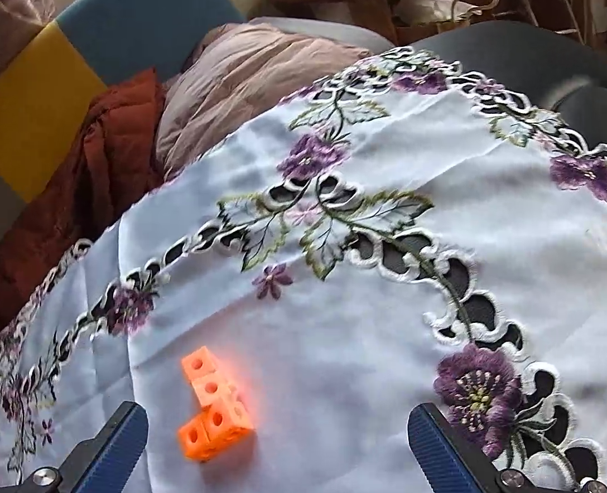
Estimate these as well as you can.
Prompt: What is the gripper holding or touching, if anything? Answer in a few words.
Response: Nothing; it's open and empty.

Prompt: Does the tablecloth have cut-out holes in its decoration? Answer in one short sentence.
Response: Yes, the tablecloth has cut-out holes along its embroidered decoration.

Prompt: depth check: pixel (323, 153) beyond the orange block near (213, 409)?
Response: Yes.

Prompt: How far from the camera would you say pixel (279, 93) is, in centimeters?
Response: 43.5 cm.

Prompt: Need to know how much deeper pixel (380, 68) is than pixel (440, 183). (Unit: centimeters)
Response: 12.6 cm.

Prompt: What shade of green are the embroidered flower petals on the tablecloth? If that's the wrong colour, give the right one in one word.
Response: Purple

